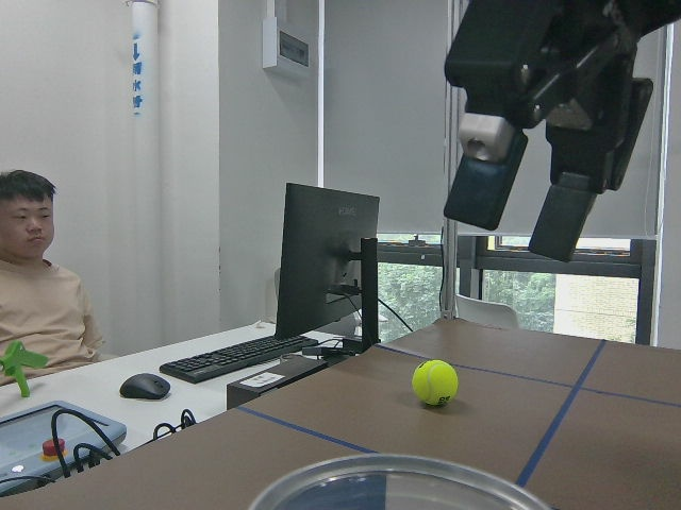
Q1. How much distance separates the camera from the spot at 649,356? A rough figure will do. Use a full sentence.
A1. The range from the camera to the spot at 649,356 is 102 centimeters.

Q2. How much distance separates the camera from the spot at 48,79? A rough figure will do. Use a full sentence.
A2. The range from the camera to the spot at 48,79 is 209 centimeters.

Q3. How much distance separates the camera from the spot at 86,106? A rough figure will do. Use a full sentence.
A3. The range from the camera to the spot at 86,106 is 223 centimeters.

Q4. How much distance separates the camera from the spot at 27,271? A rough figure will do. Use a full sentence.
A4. The range from the camera to the spot at 27,271 is 158 centimeters.

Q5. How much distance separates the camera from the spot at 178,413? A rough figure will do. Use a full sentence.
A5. The range from the camera to the spot at 178,413 is 95 centimeters.

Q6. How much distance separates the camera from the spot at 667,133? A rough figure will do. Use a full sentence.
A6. The range from the camera to the spot at 667,133 is 199 centimeters.

